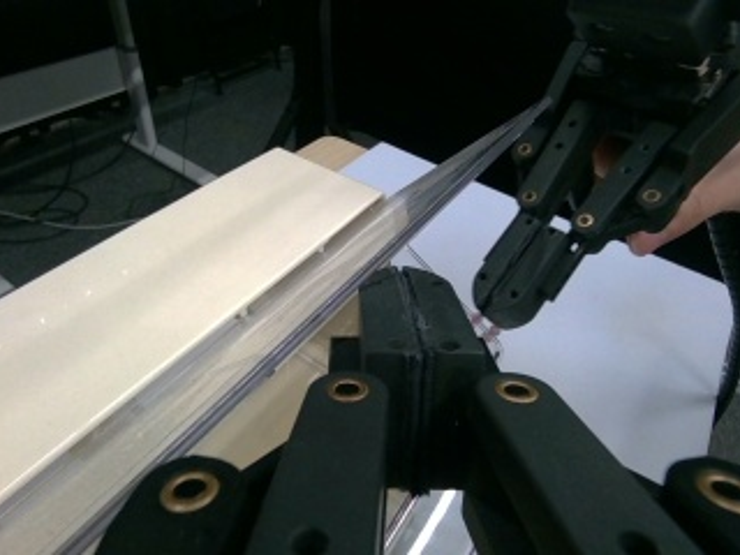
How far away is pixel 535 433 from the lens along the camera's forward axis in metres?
0.063

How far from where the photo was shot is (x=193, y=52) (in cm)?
224.9

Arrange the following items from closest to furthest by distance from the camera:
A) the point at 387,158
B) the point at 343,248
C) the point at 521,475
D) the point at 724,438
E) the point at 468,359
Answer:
the point at 521,475 < the point at 468,359 < the point at 343,248 < the point at 387,158 < the point at 724,438

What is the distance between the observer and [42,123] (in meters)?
1.904

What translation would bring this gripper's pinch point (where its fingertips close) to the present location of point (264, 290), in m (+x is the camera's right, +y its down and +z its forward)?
(-0.044, -0.003, 0.064)

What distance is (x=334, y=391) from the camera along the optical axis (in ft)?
0.237

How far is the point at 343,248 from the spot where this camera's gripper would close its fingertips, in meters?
0.100

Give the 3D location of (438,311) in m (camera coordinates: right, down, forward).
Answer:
(0.013, 0.006, 0.094)

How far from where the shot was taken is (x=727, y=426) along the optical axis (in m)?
1.263

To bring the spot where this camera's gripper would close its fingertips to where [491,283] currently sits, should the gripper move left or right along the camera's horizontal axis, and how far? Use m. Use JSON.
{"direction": "right", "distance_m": 0.039}

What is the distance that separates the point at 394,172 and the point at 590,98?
1.709 ft

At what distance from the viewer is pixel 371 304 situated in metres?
0.097

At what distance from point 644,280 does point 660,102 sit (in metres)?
0.471

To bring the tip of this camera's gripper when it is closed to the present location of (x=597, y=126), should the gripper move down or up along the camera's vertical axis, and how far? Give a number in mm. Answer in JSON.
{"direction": "up", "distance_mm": 68}

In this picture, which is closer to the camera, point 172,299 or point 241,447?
point 172,299

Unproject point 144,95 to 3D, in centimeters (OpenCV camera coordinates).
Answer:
(-78.7, -63.3, 172.2)

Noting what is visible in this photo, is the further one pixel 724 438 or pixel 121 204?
pixel 121 204

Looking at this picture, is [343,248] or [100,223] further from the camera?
[100,223]

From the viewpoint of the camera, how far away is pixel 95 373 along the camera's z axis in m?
0.145

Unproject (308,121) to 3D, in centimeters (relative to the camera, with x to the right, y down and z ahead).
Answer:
(-17.0, -43.1, 138.2)

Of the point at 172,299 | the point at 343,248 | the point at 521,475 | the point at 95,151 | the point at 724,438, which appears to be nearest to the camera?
the point at 521,475

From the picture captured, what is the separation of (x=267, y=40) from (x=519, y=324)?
272.9 cm

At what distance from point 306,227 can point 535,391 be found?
14.5 cm

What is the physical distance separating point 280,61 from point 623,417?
262.6cm

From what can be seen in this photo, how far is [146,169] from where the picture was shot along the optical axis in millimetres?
1833

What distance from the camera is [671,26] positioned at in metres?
0.163
